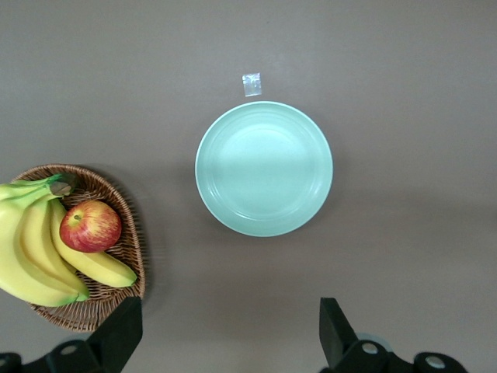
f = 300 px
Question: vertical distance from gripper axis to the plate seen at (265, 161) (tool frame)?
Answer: Up by 7.9 cm.

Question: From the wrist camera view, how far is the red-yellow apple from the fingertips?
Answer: 31.5 cm.

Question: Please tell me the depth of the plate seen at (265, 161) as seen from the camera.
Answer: 44.8 cm.

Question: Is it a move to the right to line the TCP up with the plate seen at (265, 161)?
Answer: Yes.

